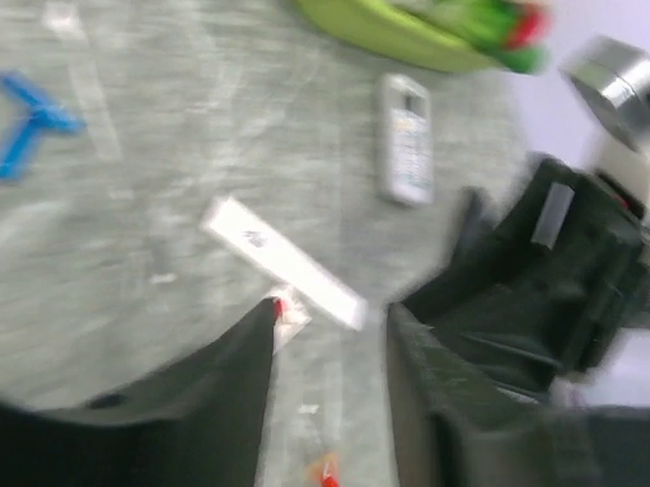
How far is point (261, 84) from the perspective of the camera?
395 mm

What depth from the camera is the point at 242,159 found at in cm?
36.8

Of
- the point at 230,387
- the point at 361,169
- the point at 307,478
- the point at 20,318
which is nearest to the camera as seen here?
the point at 230,387

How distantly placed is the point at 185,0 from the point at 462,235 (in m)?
0.344

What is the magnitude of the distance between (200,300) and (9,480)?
11.41 inches

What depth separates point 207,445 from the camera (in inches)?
3.07

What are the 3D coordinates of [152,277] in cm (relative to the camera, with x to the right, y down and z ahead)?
(-10.4, 2.1, 30.5)

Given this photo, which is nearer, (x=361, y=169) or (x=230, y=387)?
(x=230, y=387)

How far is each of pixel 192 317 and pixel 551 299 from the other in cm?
21.0

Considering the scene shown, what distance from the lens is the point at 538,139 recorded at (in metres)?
0.741

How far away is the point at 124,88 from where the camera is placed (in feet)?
1.042

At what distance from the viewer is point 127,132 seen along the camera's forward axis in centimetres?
31.4

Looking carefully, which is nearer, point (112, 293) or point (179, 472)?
point (179, 472)

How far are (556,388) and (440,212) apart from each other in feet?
0.998

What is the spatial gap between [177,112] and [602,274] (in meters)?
0.274

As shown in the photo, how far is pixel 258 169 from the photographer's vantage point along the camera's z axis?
1.232ft

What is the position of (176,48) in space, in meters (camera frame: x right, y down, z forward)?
(-0.102, -0.134, 0.349)

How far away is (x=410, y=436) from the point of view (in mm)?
85

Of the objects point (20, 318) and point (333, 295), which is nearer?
point (20, 318)

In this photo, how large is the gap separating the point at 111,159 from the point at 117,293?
8.0cm

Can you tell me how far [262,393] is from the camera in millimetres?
125

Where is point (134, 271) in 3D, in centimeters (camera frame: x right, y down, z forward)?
(-11.2, 1.7, 29.8)

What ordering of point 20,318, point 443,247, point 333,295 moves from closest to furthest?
point 20,318
point 333,295
point 443,247
